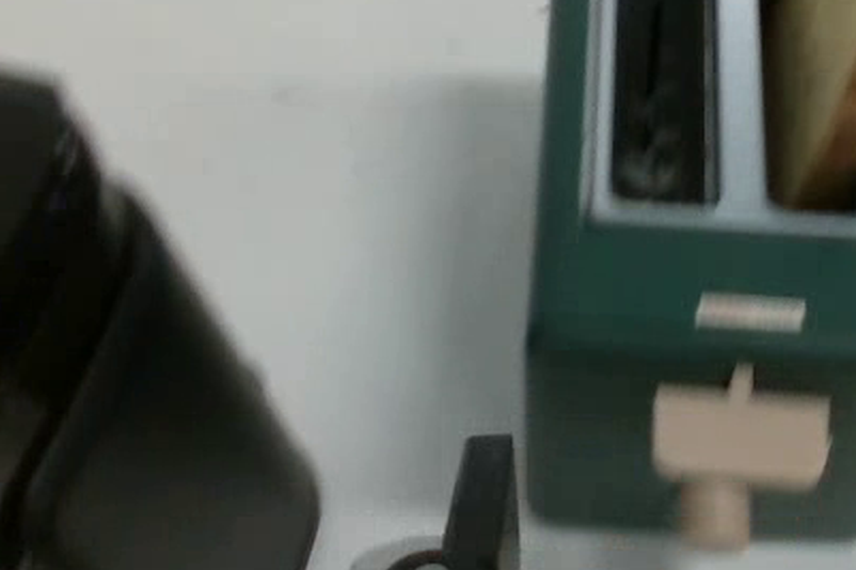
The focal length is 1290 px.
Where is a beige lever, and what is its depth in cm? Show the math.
Position in the image: (733, 440)
Edges: (654, 457), (827, 457)
Size in pixels = 827 - 654 = 173 px
True size: about 4.9 cm
Depth = focal length * true size / size in pixels = 1290 * 4.9 / 173 = 36.5 cm
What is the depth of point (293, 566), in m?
0.47
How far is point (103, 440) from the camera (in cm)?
32.6
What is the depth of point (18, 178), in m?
0.30
